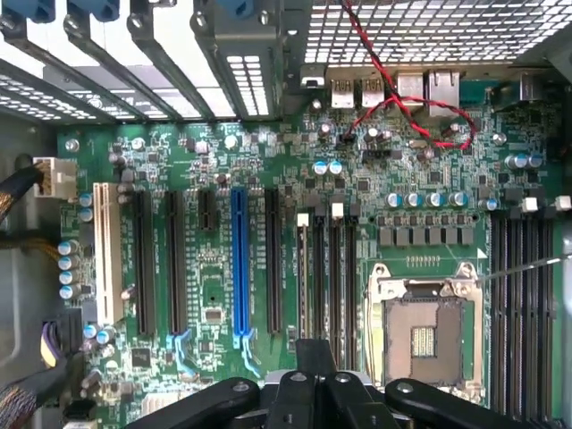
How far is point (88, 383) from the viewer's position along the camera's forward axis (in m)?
0.217

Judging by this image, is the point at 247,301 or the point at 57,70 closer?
the point at 57,70

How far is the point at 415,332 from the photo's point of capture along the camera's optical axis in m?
0.227

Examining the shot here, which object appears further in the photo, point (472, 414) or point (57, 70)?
point (57, 70)

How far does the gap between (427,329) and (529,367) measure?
0.071 metres

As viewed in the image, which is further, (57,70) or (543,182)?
(543,182)

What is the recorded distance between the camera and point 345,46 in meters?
0.166

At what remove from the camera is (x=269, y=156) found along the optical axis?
22.4 centimetres

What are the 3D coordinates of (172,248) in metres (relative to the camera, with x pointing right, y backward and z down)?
(-0.070, -0.217, 0.019)

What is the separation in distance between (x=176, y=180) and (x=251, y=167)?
4.9cm

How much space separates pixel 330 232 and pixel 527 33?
0.458 feet

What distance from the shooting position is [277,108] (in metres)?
0.200

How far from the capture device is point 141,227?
0.215 m

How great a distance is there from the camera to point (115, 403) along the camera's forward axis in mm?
228

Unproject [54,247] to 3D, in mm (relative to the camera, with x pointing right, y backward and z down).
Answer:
(-145, -219, 18)

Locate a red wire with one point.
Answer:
(393, 98)

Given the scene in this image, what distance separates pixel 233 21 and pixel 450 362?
23.1cm

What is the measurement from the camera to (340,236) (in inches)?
8.85
